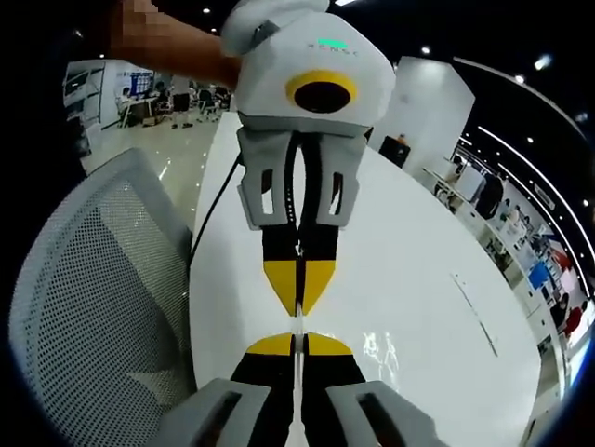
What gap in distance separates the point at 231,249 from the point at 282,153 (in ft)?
0.673

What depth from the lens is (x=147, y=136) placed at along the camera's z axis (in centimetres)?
263.1

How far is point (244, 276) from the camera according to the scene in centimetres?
26.0

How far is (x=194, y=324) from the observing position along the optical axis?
18.8 centimetres

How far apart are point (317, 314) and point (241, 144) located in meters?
0.218

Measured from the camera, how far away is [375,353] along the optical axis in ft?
0.719

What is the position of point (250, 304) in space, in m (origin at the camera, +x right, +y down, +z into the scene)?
(-0.059, 0.082, 0.231)

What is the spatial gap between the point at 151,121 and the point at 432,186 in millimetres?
6092

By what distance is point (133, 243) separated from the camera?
0.597ft

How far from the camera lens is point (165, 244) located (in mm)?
243

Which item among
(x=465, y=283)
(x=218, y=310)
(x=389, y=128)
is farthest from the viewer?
(x=389, y=128)

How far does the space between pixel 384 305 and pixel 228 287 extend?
0.786ft

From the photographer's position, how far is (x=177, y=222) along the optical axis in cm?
27.7

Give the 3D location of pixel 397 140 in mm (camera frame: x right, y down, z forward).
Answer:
(1386, -1372, 2249)

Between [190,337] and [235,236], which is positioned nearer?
[190,337]

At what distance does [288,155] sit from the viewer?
0.408 ft

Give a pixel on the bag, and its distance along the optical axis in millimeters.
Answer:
(376, 346), 228 millimeters
